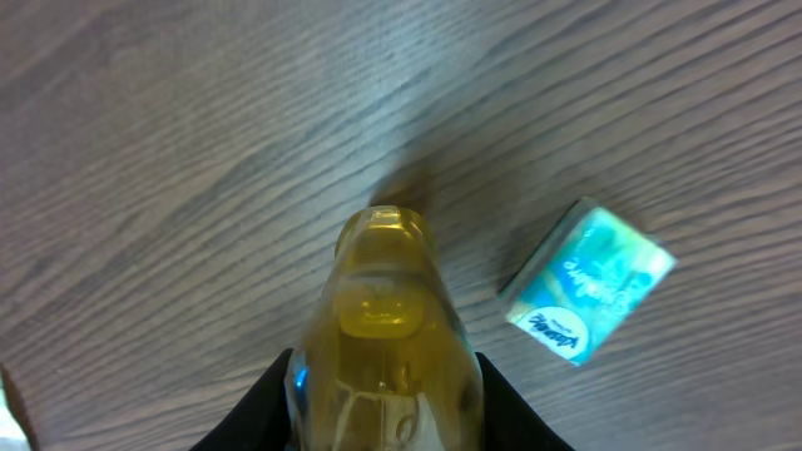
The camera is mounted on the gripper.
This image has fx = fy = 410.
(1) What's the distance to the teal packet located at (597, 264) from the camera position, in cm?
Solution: 20 centimeters
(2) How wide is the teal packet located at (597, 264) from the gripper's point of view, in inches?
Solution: 3 inches
